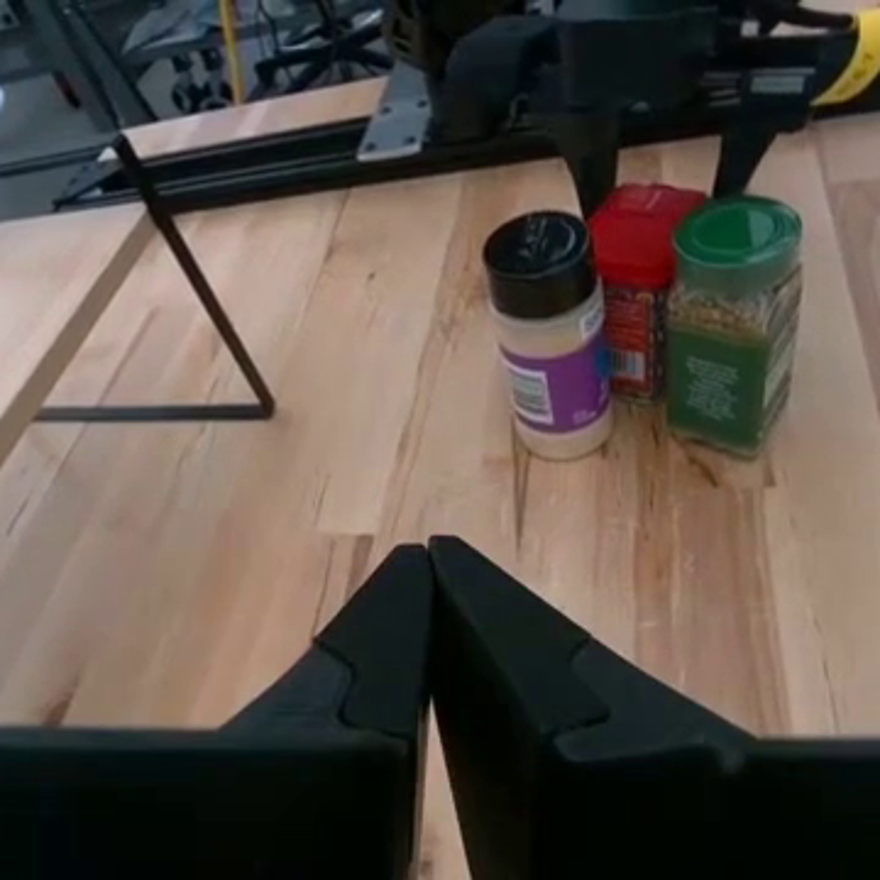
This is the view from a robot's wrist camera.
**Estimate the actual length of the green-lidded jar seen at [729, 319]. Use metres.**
0.109 metres

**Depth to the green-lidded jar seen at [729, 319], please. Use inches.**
11.9 inches

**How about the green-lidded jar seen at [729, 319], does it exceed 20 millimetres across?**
Yes

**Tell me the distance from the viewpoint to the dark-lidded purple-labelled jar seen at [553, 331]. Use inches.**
13.0 inches

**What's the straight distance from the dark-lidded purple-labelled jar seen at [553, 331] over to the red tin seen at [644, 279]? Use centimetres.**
5.1 centimetres

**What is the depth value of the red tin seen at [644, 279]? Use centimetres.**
34.3 centimetres

